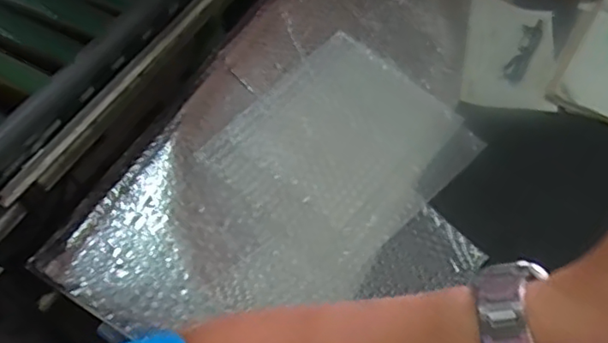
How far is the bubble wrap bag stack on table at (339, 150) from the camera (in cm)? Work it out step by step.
Endpoints: (406, 75), (230, 272)
Physical size ≈ 33.9 cm
Size in the image = √((406 − 230)² + (272 − 75)²) = 264 px
Focal length ≈ 600 px
Distance from the camera = focal length × physical size ÷ size in the image = 600 × 33.9 ÷ 264 = 77.0 cm
